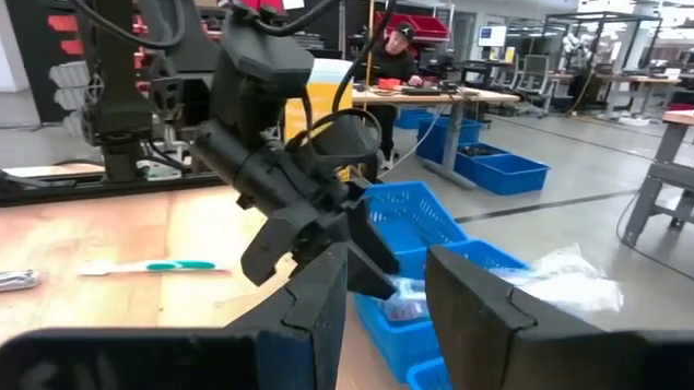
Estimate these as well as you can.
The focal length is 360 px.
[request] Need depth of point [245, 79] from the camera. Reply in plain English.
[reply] Along the camera's viewing axis, point [245, 79] is 24 cm out.
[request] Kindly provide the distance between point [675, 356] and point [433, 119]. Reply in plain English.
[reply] distance from point [675, 356] to point [433, 119] is roughly 332 cm
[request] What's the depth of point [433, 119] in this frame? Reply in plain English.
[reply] Measured from the camera, point [433, 119] is 319 cm away.
